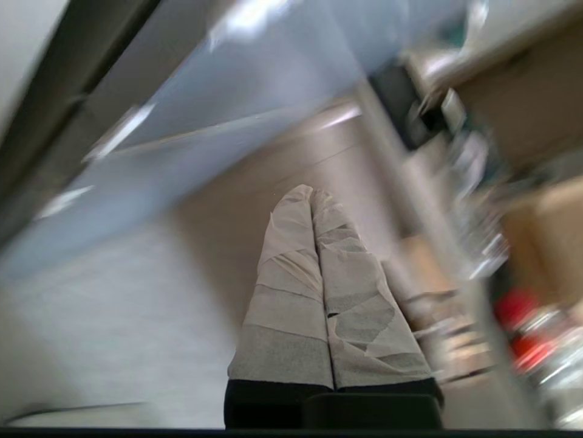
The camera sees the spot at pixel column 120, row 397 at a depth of 1104 millimetres.
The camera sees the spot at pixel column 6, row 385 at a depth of 912 millimetres.
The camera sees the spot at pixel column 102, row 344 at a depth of 1117 millimetres.
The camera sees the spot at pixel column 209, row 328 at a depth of 1377 millimetres.
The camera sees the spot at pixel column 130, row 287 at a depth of 1225 millimetres.
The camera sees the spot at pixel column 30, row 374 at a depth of 968 millimetres.
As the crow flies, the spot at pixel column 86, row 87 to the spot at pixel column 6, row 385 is 882 millimetres.
